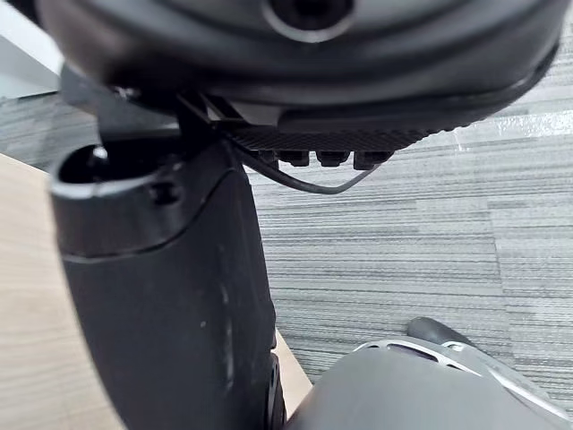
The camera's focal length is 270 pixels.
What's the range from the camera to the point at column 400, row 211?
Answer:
around 58.2 centimetres
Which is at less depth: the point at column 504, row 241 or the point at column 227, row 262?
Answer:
the point at column 227, row 262
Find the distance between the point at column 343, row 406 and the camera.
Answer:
around 7.1 centimetres
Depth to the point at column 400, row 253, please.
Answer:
around 55.8 centimetres
